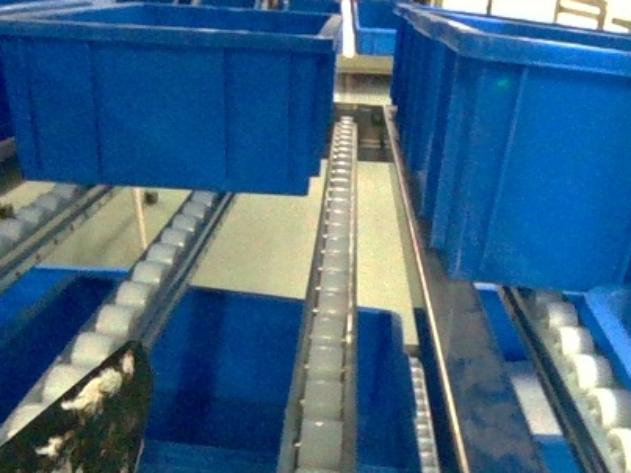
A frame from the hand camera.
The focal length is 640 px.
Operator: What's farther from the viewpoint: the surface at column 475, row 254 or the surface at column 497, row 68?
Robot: the surface at column 475, row 254
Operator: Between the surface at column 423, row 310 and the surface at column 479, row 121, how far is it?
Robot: 13.0 centimeters
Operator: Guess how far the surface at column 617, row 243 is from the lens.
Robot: 42.9 centimeters
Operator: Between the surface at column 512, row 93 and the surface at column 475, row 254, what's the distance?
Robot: 11.6 centimeters
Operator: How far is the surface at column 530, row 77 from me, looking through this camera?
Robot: 38.1 centimeters
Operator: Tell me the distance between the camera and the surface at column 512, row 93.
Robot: 38.6 centimeters
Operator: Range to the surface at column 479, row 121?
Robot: 39.6 centimeters
